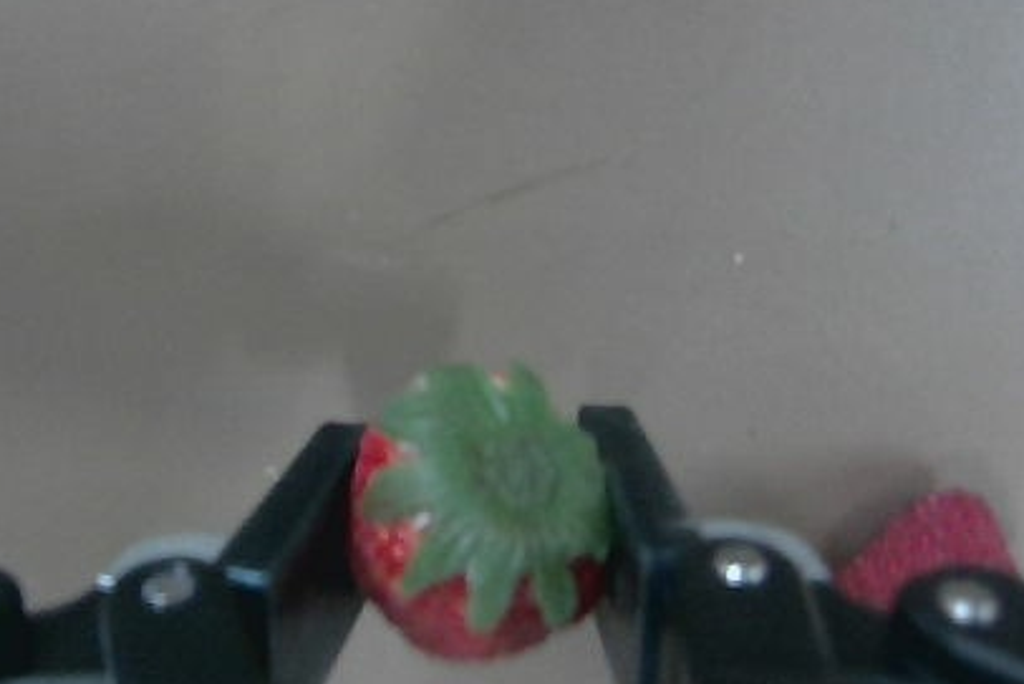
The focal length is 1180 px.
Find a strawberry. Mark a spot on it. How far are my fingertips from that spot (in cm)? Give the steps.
Where the fingertips would meet: at (468, 492), depth ≈ 15.9 cm
Strawberry: at (477, 493), depth ≈ 12.9 cm
Forward = object depth - fingertip depth = 12.9 - 15.9 = -3.0 cm
Right of the fingertips ≈ -0.1 cm
Down from the fingertips ≈ -0.7 cm
Straight-line distance = √(forward² + right² + down²) = √((-3.0)² + (-0.1)² + (-0.7)²) = 3.1 cm
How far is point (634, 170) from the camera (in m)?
0.174
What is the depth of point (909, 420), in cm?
19.7
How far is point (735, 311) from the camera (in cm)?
18.5
